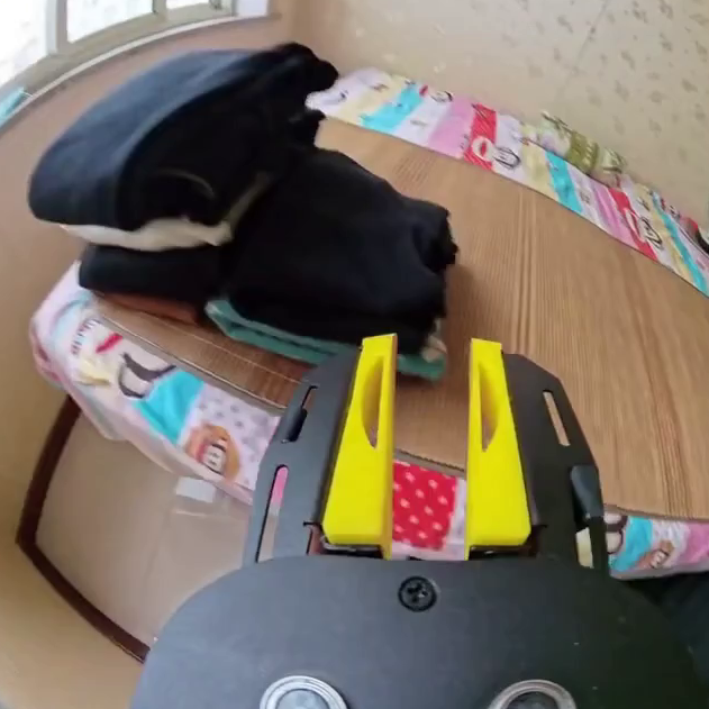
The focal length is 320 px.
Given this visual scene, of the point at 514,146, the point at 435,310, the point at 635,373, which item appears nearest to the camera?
the point at 435,310

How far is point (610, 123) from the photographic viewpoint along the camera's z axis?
87.6 centimetres

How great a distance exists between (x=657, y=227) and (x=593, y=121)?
586mm

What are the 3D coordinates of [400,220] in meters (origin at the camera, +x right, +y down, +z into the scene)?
(0.048, -0.154, 0.345)

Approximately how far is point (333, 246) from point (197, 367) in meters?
0.24

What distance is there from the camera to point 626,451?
1.255 feet

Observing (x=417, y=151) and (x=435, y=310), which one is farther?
(x=417, y=151)

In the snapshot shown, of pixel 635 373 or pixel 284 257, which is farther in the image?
pixel 635 373

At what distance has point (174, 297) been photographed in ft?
1.27

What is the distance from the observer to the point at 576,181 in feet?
2.91

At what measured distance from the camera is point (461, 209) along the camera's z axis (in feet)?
2.10

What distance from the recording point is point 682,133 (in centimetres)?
68.8

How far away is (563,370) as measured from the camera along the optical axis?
449 mm

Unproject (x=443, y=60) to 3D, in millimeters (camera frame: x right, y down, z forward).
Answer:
(311, -1330, 1022)

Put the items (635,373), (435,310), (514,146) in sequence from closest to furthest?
(435,310)
(635,373)
(514,146)

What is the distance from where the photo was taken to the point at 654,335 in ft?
1.71

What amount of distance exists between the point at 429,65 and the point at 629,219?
44.19 inches

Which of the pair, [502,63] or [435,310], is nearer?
[435,310]

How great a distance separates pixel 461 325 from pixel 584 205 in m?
0.82

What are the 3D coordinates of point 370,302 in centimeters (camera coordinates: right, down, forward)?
(1.4, -4.9, 30.4)

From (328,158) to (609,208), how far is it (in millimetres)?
1088

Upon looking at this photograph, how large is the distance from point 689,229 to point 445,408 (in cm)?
171.7

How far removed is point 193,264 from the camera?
336 mm
